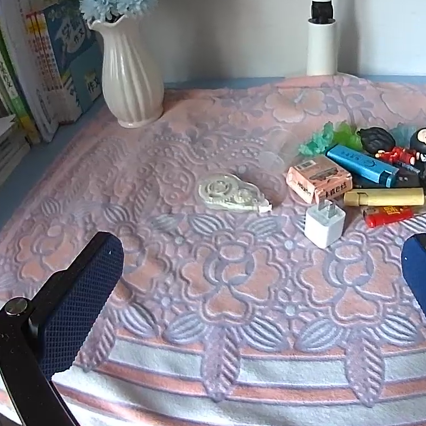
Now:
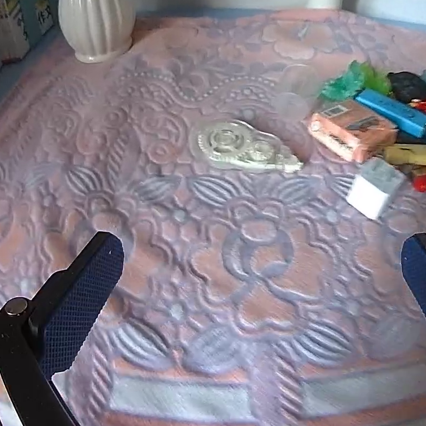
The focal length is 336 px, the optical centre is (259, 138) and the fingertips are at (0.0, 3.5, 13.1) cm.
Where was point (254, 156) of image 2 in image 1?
[237, 200]
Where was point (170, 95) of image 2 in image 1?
[186, 154]
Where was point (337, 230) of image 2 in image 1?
[291, 255]
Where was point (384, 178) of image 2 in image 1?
[327, 215]
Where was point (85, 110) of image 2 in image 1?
[122, 164]
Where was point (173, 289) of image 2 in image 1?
[166, 287]
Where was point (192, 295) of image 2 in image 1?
[178, 292]
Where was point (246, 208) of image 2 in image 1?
[226, 237]
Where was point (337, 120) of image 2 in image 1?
[305, 172]
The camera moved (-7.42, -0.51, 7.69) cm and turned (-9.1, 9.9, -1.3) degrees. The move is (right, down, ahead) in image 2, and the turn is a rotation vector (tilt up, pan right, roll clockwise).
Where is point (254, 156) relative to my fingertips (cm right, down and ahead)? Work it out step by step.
In image 1: (237, 200)
Lens distortion: small
Without the rotation = (237, 200) rotated by (9.1, -9.9, 1.3) degrees = (177, 146)
Disparity in x = 177 - 254 = -77 px
Pixels from centre = 177 - 259 = -82 px
Depth = (focal length * move right - pixels from centre * move ahead) / disparity = (336 * (-7.42) - (-82) * 7.69) / (-77) = (-2493.12 - (-630.58)) / (-77) = -1862.54 / (-77) = 24.2 cm
Right of the camera = (x - centre x) * depth / focal length = (254 - 259) * 24.2 / 336 = -0.4 cm
Down from the camera = (y - centre y) * depth / focal length = (156 - 138) * 24.2 / 336 = 1.3 cm
Offset = (right, down, depth) - fingertips = (-0.4, 1.3, 24.2) - (0.0, 3.5, 13.1) = (-0.4, -2.2, 11.1) cm
Between the fingers? no
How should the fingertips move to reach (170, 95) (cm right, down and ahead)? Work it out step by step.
In image 1: (186, 154)
Lens distortion: small
Without the rotation = (186, 154) rotated by (9.1, -9.9, 1.3) degrees = (122, 97)
Disparity in x = 122 - 170 = -48 px
Pixels from centre = 122 - 259 = -137 px
Depth = (focal length * move right - pixels from centre * move ahead) / disparity = (336 * (-7.42) - (-137) * 7.69) / (-48) = (-2493.12 - (-1053.53)) / (-48) = -1439.59 / (-48) = 30.0 cm
Right of the camera ≈ -8.2 cm
Down from the camera ≈ -4.0 cm
Offset = (right, down, depth) - fingertips = (-8.2, -4.0, 30.0) - (0.0, 3.5, 13.1) = (-8.2, -7.5, 16.9) cm
Between the fingers? no
